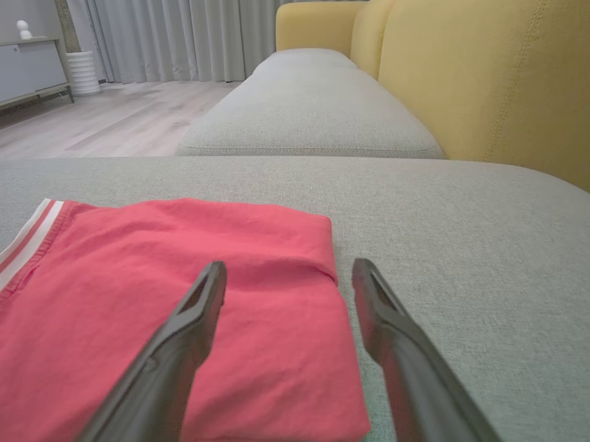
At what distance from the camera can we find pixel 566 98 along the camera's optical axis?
1.662ft

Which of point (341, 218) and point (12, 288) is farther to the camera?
point (341, 218)

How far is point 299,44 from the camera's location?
8.742 feet

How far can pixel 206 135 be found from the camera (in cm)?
65.9

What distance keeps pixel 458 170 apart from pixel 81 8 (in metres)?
4.20

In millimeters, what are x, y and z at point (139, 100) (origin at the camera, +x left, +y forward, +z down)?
(1344, 2745, -1043)

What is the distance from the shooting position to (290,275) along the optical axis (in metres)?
0.19

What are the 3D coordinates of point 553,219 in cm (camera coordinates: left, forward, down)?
(-25.4, 31.3, -0.2)

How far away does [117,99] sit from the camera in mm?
2799

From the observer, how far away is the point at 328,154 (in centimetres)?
62.8

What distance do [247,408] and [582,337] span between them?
0.689ft

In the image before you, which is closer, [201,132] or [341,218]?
[341,218]

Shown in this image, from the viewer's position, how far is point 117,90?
3254mm

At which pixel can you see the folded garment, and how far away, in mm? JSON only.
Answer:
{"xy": [131, 277], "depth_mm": 176}

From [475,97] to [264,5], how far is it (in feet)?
11.01

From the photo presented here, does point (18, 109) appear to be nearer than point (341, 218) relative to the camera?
No

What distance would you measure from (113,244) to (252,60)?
3765 millimetres

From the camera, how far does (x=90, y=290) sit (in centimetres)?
17.0
